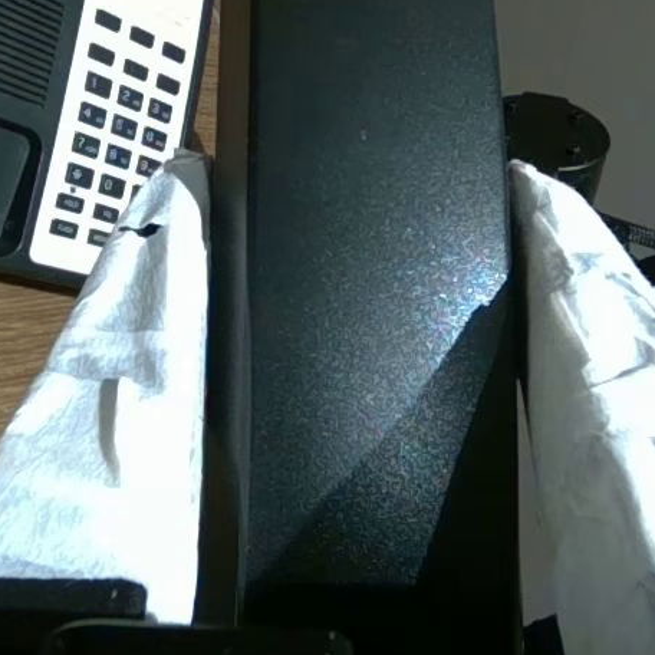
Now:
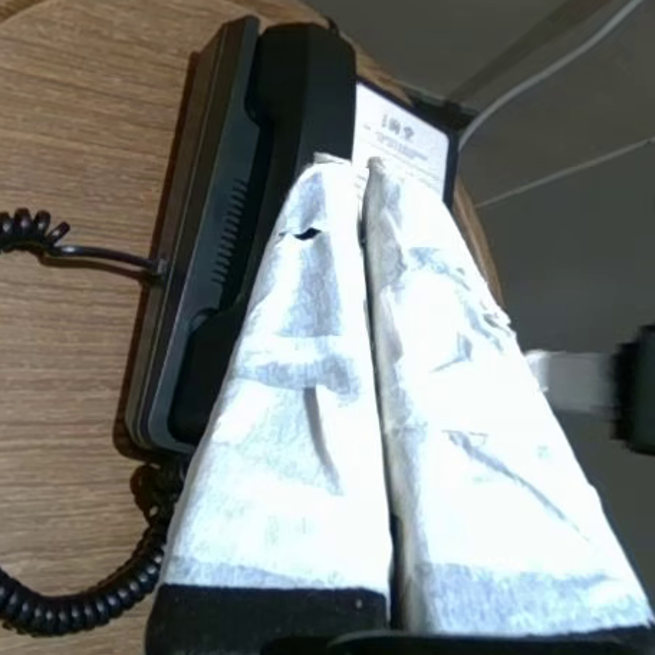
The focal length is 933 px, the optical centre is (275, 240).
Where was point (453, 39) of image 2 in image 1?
out of view
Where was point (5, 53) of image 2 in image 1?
out of view
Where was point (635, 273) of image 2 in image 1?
hidden
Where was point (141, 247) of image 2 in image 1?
out of view
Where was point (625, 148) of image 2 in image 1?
out of view
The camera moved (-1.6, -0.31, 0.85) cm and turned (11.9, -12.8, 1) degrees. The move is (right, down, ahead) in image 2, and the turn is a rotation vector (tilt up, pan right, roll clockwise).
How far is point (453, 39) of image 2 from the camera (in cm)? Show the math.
Match in image 1: out of view, so can't triangulate
Depth by eye ≈ 80.6 cm
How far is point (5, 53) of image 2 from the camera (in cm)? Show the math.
Match in image 1: out of view, so can't triangulate
Depth by eye ≈ 44.7 cm
